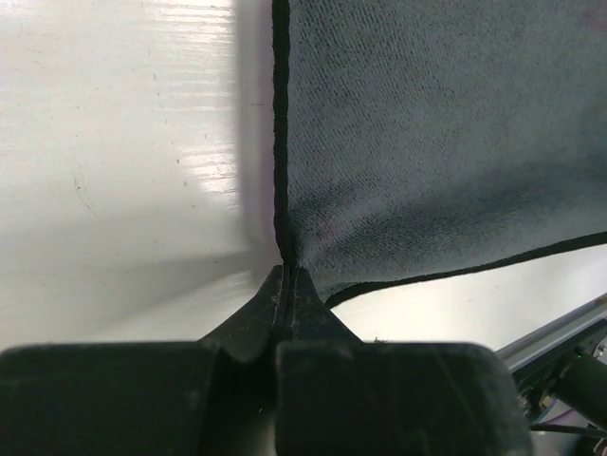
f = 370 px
Q1. How much distance separates the camera from the spot at pixel (231, 295), in centimetres?
A1. 15.8

Q2. Is it the spot at pixel (152, 103) or the spot at pixel (436, 294) that's closer to the camera?
A2. spot at pixel (152, 103)

Q3. which of the spot at pixel (552, 74) and the spot at pixel (361, 253) does the camera see from farther away
A3. spot at pixel (552, 74)

Q4. Which of these is closer to the viewer: the spot at pixel (185, 189) or the spot at pixel (513, 191)?
A4. spot at pixel (185, 189)

